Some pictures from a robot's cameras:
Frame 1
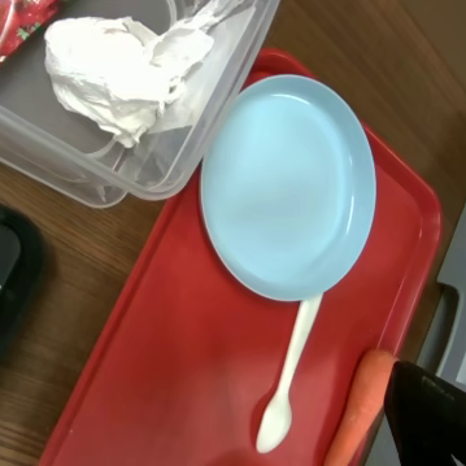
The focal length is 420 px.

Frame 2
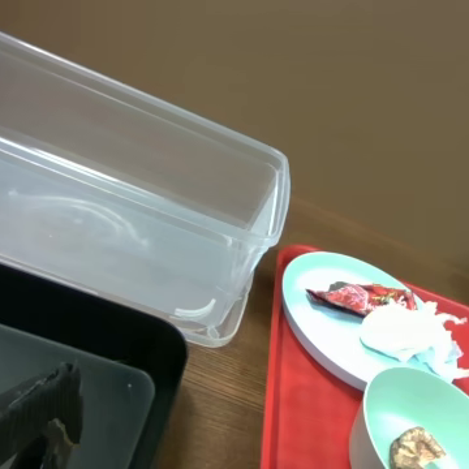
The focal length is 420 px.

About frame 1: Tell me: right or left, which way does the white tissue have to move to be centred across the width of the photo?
right
